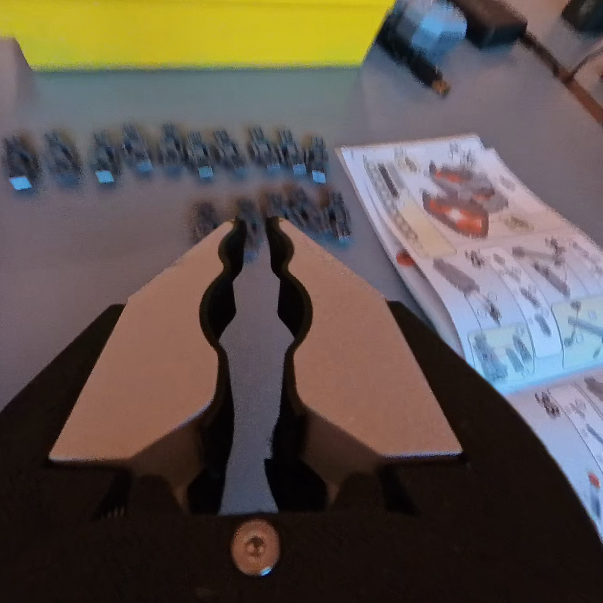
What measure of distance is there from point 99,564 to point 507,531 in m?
0.052

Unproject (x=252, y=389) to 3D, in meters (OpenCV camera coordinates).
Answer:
(-0.026, 0.042, 0.208)

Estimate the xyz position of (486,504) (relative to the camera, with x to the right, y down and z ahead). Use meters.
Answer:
(0.025, 0.028, 0.064)

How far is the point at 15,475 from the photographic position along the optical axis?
0.199ft

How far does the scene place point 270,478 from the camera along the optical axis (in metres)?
0.193

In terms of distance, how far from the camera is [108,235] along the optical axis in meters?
0.223

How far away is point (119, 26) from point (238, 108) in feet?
0.312

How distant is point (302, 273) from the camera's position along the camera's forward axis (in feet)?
0.347

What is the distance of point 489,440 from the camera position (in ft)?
0.237

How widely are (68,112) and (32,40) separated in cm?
5.1

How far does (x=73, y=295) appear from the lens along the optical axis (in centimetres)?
20.4

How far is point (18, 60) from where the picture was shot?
0.858 feet

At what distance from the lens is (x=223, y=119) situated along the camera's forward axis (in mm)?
283

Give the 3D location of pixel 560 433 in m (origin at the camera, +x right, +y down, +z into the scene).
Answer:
(0.129, 0.064, 0.231)

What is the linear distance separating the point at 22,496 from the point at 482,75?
1.498 feet

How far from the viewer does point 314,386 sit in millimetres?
78
